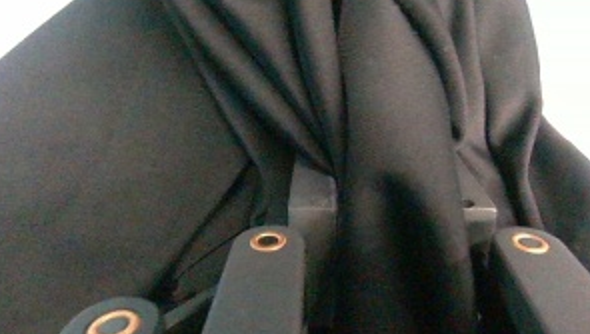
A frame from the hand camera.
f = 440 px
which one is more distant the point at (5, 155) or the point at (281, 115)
The point at (5, 155).

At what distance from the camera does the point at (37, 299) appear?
Roughly 11.0 cm.

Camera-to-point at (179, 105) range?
Roughly 12.7 cm.

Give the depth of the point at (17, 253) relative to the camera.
Roughly 11.5 cm.

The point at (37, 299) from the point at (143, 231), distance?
Roughly 2.8 cm.

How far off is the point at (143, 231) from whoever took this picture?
Roughly 11.5 cm.

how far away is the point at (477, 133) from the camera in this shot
Roughly 11.2 cm.

